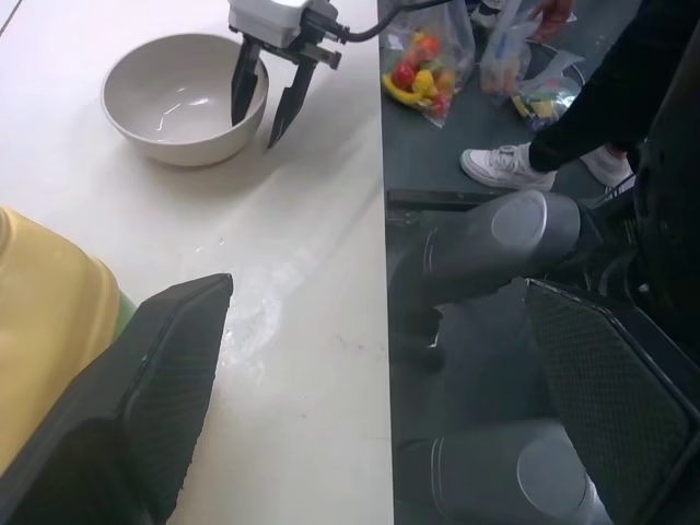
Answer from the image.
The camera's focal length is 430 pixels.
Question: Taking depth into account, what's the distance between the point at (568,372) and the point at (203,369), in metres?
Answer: Approximately 0.070 metres.

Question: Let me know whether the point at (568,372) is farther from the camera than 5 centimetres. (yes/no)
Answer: yes

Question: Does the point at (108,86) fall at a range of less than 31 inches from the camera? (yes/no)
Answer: yes

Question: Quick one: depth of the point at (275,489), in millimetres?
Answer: Approximately 277 millimetres.

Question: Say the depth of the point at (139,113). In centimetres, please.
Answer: Maybe 36.9 centimetres.

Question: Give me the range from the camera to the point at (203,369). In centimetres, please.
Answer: 8.1 centimetres from the camera.

